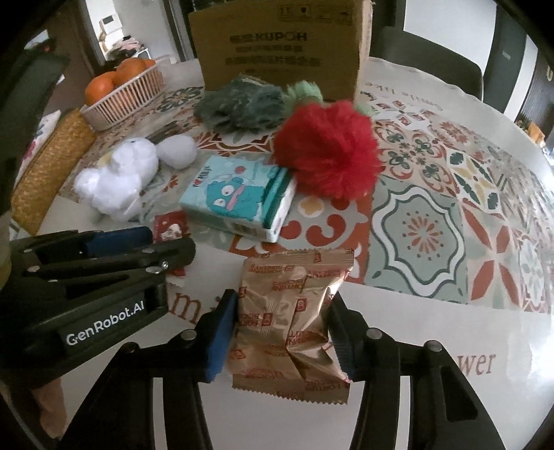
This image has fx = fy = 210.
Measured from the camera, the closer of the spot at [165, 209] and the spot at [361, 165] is the spot at [361, 165].
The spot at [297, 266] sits twelve centimetres from the camera.
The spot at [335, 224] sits fifteen centimetres from the camera.
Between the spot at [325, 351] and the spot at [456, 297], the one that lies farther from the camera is the spot at [456, 297].
